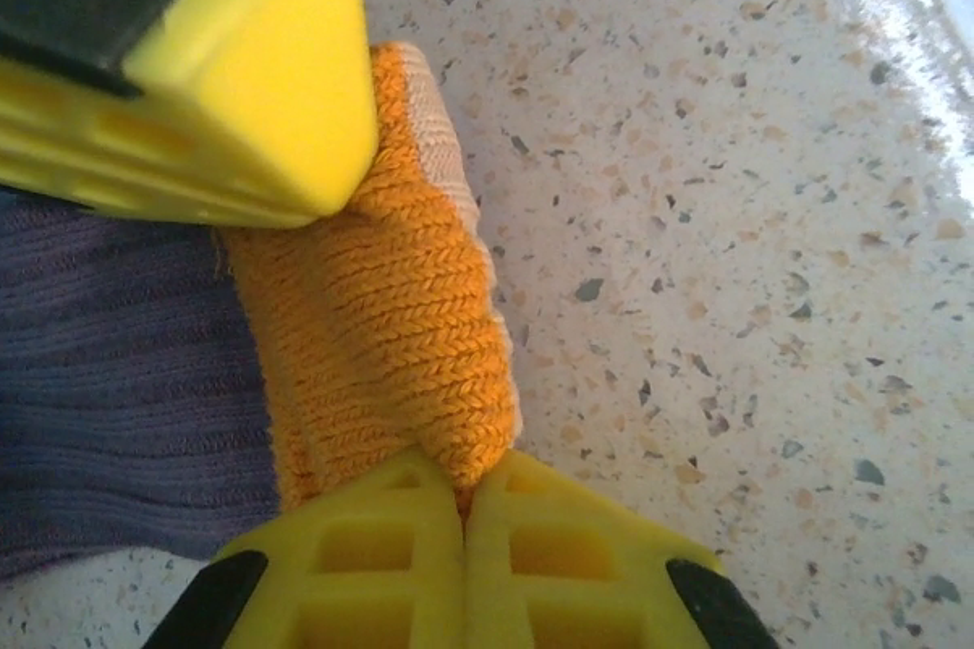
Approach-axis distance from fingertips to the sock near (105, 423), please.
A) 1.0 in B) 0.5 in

A)

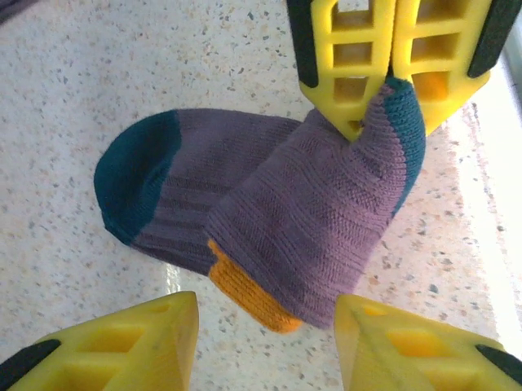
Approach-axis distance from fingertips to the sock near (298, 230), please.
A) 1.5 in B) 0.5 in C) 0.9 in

C)

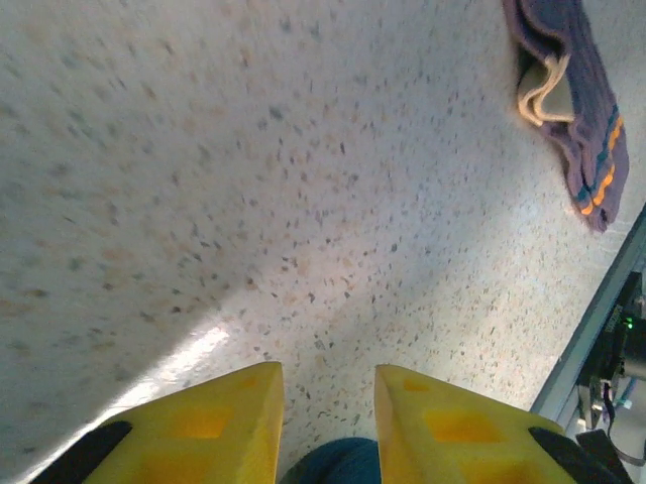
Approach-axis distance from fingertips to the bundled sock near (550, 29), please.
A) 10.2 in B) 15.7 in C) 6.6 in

C)

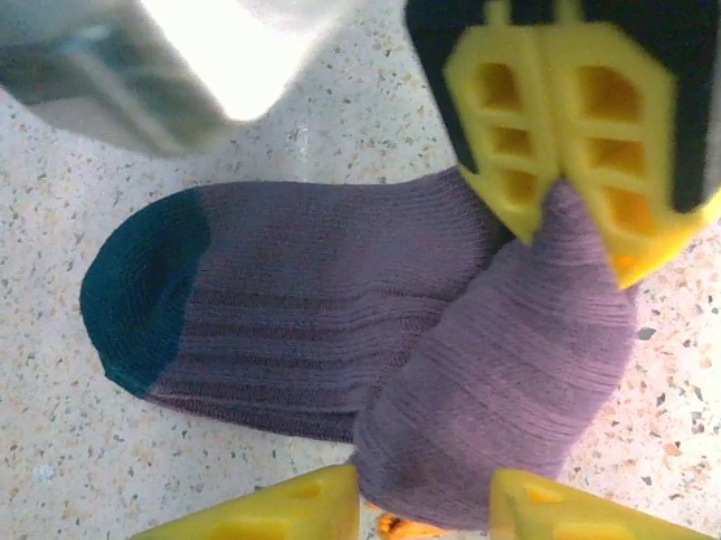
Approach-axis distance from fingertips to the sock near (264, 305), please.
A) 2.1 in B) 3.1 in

B)

